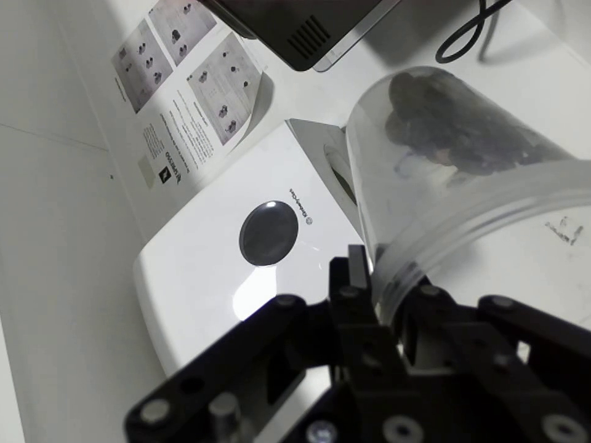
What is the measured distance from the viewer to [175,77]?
2.624 ft

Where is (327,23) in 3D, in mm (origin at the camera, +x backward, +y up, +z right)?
(-443, 208, 33)

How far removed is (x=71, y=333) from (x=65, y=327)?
11 millimetres

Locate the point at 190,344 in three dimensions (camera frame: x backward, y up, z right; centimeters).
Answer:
(-53.0, -15.6, -13.3)

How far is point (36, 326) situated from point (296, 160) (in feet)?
1.233

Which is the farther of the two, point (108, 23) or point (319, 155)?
point (108, 23)

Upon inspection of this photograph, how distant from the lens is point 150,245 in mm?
588

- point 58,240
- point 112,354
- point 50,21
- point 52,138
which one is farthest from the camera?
point 50,21

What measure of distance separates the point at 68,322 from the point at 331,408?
0.565 meters

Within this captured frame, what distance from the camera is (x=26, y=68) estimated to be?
0.805 meters

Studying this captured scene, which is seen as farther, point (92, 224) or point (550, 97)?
point (92, 224)

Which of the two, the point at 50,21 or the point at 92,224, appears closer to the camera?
the point at 92,224

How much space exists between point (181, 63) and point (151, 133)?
146 millimetres

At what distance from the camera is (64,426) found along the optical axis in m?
0.464

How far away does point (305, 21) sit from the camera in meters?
0.428

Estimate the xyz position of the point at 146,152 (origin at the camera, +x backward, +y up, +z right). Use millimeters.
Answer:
(-812, 134, -290)

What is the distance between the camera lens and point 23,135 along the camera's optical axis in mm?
692

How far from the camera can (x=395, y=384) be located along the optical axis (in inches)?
3.29

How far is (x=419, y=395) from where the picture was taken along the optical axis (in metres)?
0.078

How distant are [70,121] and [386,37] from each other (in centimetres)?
61.0

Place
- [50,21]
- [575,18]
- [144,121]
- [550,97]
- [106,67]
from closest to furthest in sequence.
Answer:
[575,18] < [550,97] < [144,121] < [106,67] < [50,21]

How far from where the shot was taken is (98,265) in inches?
25.41

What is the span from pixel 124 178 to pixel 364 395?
32.99 inches
